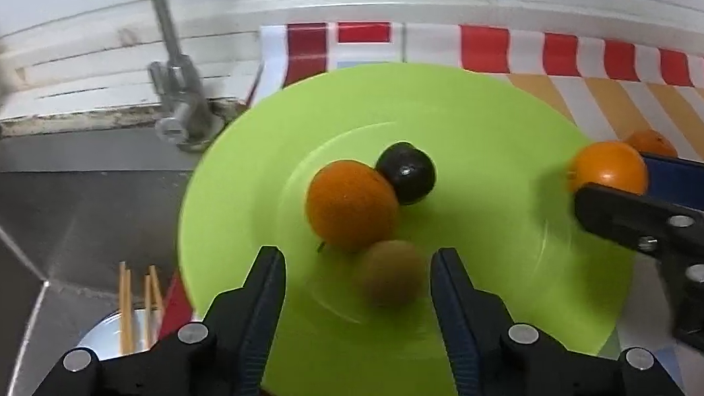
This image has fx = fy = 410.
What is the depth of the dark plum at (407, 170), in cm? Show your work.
Real span ≈ 2.9 cm
Opposite edges: (390, 146), (426, 196)
Apparent span = sqrt((426 - 390)^2 + (196 - 146)^2) = 62 px
Distance from the camera = focal length * real span / apparent span = 410 * 2.9 / 62 = 19.2 cm
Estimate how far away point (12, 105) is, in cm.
31.0
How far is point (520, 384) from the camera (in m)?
0.067
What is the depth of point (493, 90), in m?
0.246
